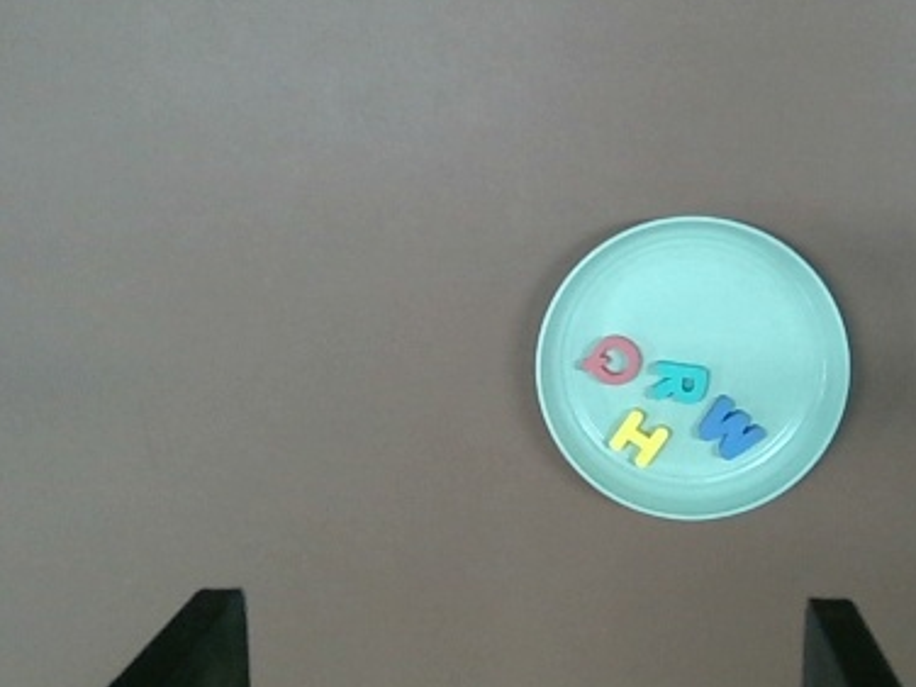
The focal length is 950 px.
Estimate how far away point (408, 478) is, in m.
0.650
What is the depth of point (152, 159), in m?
0.621
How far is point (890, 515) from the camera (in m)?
0.637
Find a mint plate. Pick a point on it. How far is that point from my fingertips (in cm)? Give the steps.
Where the fingertips would meet: pixel (528, 645), depth: about 16.4 cm
Mint plate: pixel (702, 278), depth: about 61.3 cm
Forward = object depth - fingertip depth = 61.3 - 16.4 = 44.9 cm
Right of the fingertips: about 8.5 cm
Down from the fingertips: about -6.8 cm
Distance = sqrt(forward^2 + right^2 + down^2) = sqrt(44.9^2 + 8.5^2 + (-6.8)^2) = 46.2 cm
